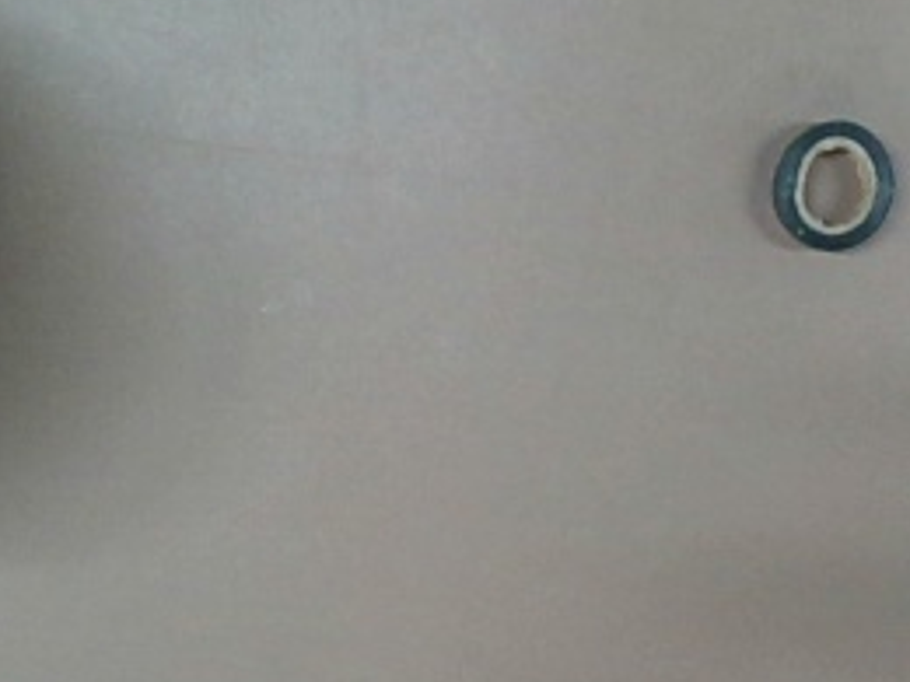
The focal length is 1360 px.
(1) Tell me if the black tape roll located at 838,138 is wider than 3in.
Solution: Nope.
